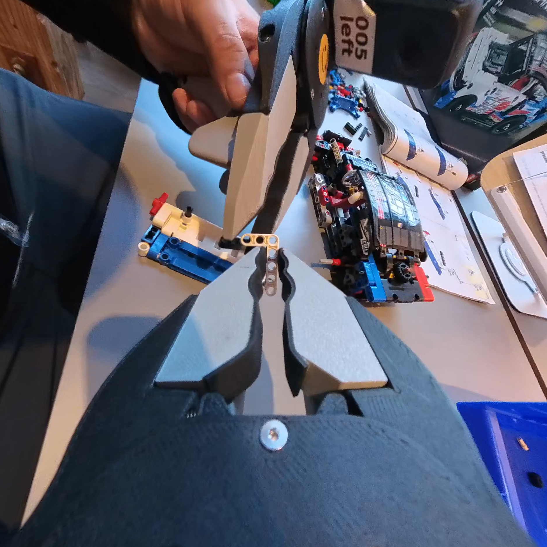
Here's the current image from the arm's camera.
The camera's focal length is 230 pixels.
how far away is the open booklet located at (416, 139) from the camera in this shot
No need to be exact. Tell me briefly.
The camera is 17 in from the open booklet located at (416, 139).
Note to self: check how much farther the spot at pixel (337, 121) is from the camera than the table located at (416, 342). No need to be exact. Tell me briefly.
Around 5 in deeper.
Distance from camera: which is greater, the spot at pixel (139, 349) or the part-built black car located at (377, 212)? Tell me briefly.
The part-built black car located at (377, 212) is further.
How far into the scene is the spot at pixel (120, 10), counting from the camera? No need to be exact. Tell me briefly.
It's about 6 in away.
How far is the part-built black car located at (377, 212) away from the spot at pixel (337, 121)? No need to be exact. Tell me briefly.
roughly 11 in
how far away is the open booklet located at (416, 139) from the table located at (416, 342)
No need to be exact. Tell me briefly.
About 14 in, straight-line.
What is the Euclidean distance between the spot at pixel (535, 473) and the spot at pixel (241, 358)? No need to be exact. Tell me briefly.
Close to 16 in.
